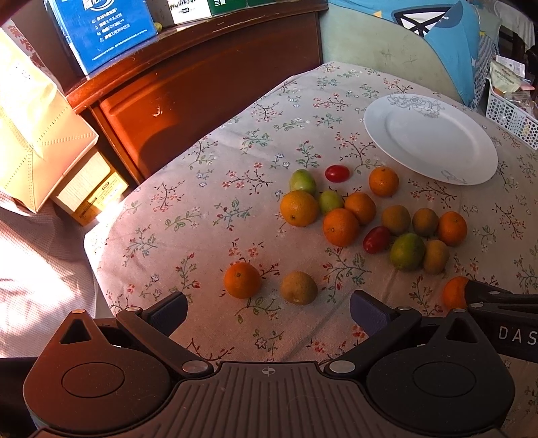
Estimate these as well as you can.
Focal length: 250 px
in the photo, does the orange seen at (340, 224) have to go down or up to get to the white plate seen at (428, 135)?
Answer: up
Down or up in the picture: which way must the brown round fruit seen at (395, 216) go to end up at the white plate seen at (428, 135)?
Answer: up
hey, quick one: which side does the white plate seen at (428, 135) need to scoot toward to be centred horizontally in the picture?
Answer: left
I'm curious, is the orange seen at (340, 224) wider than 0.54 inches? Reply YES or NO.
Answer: YES
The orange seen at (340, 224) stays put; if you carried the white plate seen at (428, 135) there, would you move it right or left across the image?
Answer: left
